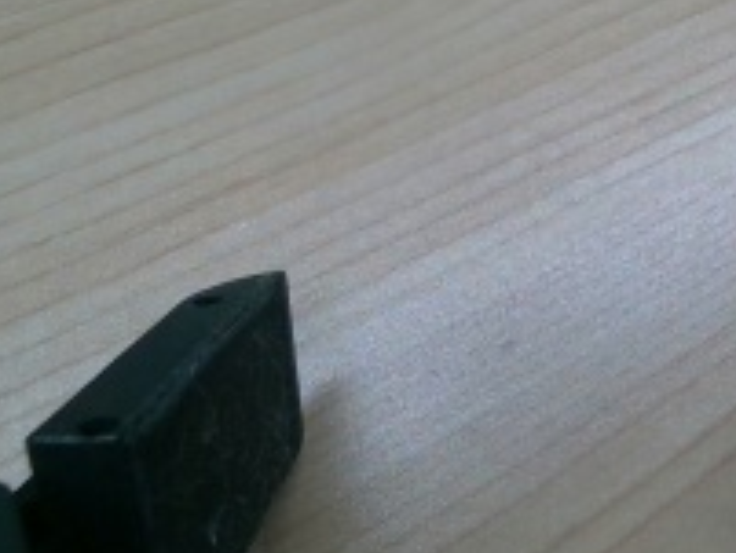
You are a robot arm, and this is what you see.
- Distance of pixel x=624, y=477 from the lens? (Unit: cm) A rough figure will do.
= 10
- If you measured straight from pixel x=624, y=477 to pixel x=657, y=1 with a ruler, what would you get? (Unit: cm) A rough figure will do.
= 9
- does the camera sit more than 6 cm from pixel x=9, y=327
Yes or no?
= yes
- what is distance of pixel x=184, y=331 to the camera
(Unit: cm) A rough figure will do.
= 8
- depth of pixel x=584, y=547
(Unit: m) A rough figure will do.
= 0.09
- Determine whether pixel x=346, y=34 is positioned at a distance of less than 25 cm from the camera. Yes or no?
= yes
